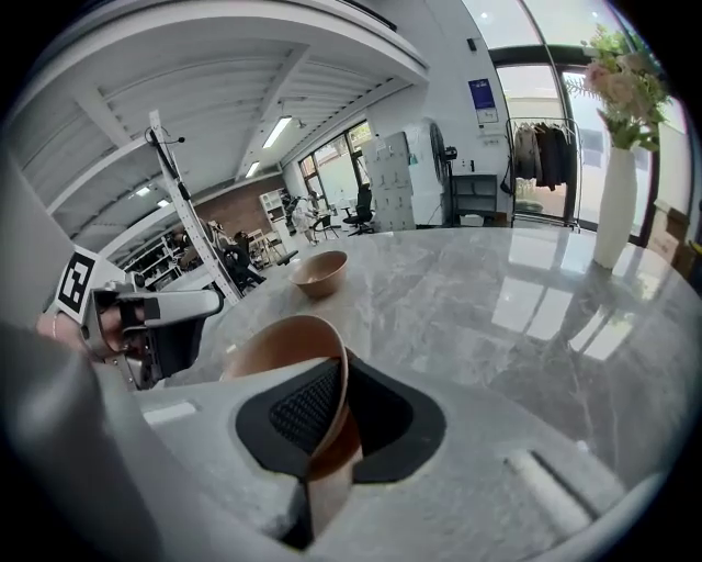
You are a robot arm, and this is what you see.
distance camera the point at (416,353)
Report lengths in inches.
6.3 in
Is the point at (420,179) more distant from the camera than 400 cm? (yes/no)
no
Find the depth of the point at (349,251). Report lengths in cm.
45.3 cm
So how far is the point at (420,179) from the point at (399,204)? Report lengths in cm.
59.7 cm
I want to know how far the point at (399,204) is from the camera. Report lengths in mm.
2767 mm
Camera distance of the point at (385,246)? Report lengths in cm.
41.5 cm
